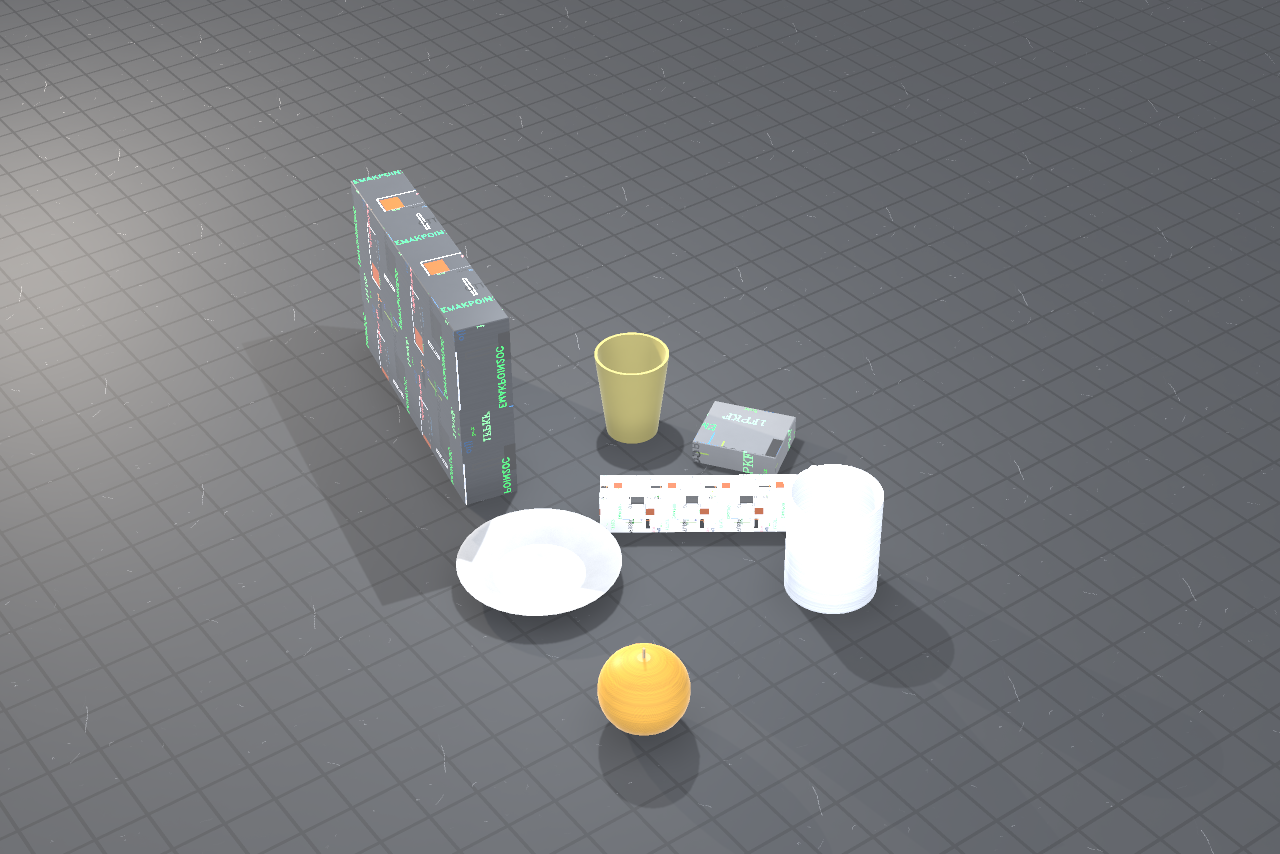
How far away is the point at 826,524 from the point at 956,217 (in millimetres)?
747

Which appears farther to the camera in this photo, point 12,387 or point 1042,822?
point 12,387

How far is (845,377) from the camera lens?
89.96 inches

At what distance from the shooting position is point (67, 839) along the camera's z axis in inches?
69.32

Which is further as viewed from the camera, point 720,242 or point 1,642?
point 720,242

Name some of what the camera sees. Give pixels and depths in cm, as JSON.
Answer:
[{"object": "box", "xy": [436, 336], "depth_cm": 205.0}, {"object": "mug", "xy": [831, 549], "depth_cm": 193.4}]

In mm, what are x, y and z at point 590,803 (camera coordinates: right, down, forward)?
(-42, 316, 1790)

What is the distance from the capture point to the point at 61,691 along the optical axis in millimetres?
1902

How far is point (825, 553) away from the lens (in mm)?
1938

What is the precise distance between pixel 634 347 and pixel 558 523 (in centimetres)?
22.9

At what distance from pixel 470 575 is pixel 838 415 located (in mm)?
457

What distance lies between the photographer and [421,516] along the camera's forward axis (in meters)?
2.098

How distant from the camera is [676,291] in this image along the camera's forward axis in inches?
95.35

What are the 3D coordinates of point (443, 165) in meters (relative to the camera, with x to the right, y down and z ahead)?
(-0.245, -0.326, 2.655)

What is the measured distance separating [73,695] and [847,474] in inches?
28.74

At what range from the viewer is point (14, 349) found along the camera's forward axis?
2.334 meters

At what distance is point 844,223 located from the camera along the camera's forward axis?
253.9cm
